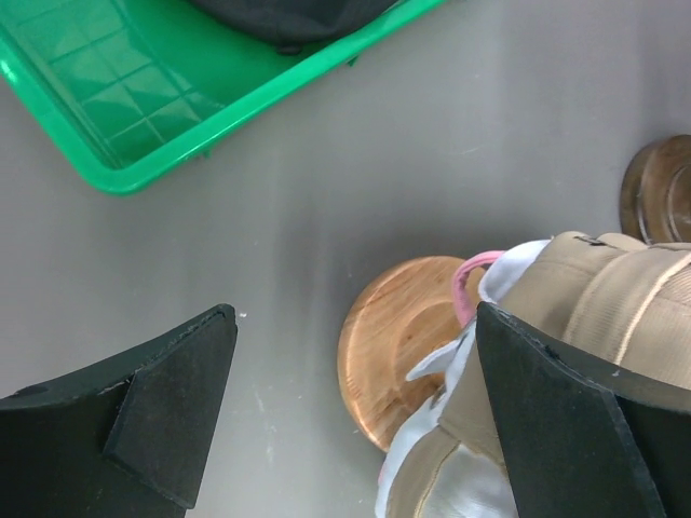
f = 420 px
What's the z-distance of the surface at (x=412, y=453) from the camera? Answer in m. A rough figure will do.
0.15 m
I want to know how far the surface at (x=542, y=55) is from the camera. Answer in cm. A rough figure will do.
38 cm
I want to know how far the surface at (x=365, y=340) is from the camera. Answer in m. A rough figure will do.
0.29 m
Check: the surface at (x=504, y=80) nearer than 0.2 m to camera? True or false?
False
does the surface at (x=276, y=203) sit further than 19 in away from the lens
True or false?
False
